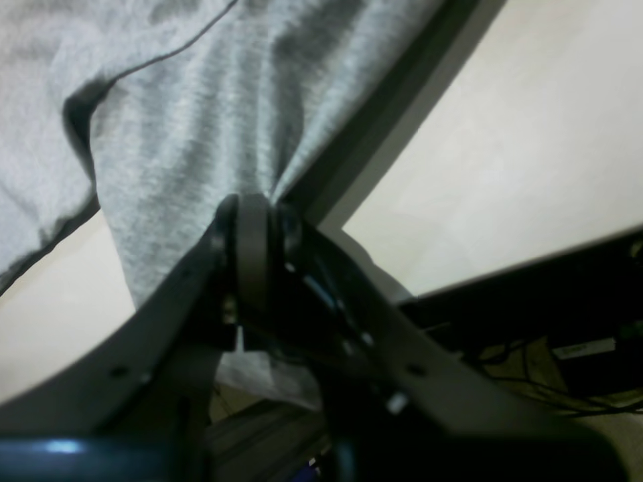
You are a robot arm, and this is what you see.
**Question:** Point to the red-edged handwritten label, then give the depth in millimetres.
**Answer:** No red-edged handwritten label in view, so I can't say.

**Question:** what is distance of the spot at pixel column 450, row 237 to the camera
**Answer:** It's 91 mm away.

